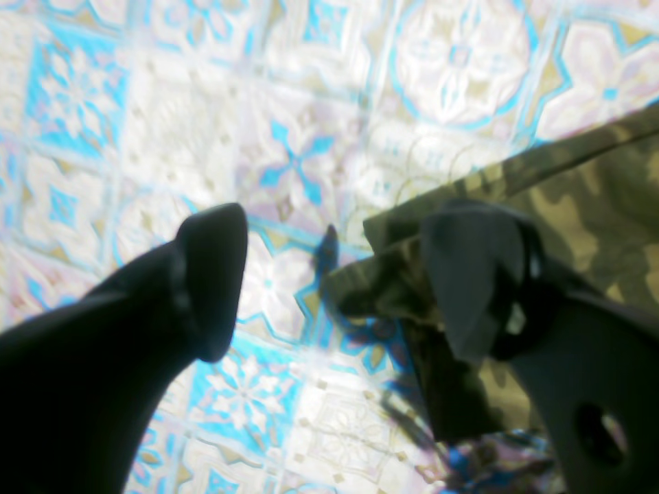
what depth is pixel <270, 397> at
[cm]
~27.8 cm
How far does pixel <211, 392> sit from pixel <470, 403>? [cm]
~18.9 cm
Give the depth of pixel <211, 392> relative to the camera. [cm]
~28.9 cm
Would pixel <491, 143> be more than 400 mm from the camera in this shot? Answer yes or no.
no
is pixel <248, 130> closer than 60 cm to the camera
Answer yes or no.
yes
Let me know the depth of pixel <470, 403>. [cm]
~23.8 cm
